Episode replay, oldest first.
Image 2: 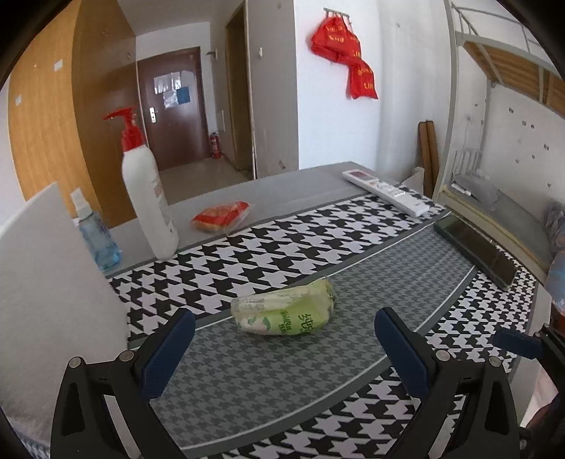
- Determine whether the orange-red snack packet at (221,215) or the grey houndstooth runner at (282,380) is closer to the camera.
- Looks like the grey houndstooth runner.
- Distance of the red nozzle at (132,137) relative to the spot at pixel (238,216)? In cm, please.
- Approximately 18 centimetres.
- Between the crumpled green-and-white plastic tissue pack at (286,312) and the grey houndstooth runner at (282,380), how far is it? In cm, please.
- They're about 6 centimetres apart.
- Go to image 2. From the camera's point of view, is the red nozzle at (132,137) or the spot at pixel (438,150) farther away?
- I'd go with the spot at pixel (438,150).
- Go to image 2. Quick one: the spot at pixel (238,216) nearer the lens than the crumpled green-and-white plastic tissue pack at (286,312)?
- no
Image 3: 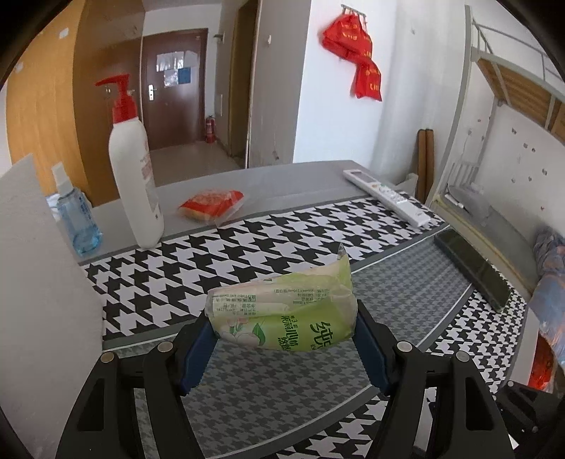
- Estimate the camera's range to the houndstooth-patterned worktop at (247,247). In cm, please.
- The houndstooth-patterned worktop at (247,247) sits about 24 centimetres away.
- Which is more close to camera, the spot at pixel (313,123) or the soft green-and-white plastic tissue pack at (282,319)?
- It's the soft green-and-white plastic tissue pack at (282,319).
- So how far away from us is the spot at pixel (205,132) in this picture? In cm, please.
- I'd say 302 centimetres.
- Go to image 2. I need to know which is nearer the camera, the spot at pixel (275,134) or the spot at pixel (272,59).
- The spot at pixel (272,59) is in front.
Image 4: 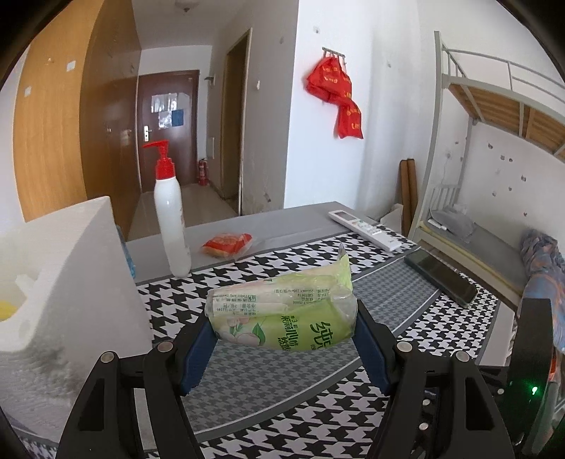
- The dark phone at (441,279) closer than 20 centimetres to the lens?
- no
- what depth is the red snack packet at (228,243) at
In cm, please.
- Looks like 36 centimetres.
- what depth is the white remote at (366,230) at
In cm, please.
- Approximately 45 centimetres.
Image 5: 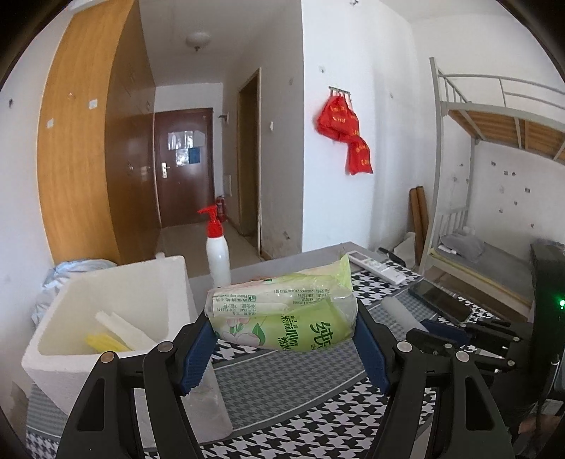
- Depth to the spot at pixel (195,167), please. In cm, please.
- The spot at pixel (195,167) sits about 336 centimetres away.
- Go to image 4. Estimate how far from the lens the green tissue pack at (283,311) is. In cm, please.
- Close to 10 centimetres.
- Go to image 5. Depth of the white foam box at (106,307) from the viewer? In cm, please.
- Somewhere near 21 centimetres.
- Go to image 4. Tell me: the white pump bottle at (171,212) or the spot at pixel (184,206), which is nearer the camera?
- The white pump bottle at (171,212) is nearer.
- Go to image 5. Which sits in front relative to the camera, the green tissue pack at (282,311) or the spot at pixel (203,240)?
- The green tissue pack at (282,311) is closer to the camera.
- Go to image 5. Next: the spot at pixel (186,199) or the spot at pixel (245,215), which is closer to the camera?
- The spot at pixel (245,215) is nearer.
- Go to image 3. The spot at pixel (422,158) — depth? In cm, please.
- Close to 174 centimetres.
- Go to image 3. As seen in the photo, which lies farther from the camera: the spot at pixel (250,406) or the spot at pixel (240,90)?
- The spot at pixel (240,90), by depth.
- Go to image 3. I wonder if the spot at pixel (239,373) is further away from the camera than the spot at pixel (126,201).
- no
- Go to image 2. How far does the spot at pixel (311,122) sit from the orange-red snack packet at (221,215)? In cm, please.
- My estimate is 116 centimetres.
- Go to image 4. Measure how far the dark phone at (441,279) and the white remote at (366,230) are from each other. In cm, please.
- approx 20 centimetres
